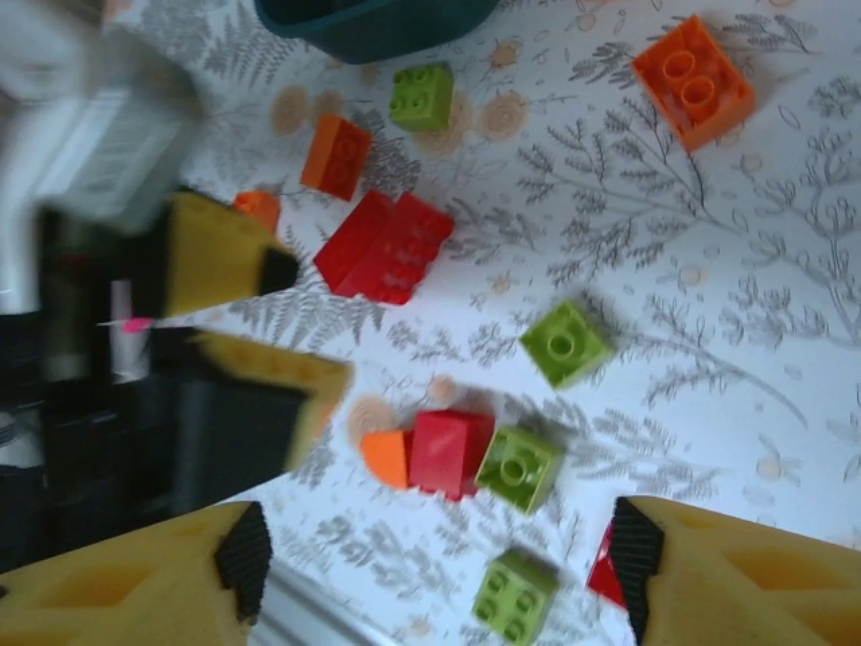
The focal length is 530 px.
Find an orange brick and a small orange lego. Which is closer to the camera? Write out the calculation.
Orange brick: pixel (261, 205), depth ≈ 38.6 cm
Small orange lego: pixel (686, 73), depth ≈ 22.9 cm
Compare the depths: 22.9 < 38.6
Closer: small orange lego
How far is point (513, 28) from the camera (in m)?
0.303
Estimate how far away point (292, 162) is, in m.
0.395
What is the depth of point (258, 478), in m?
0.173
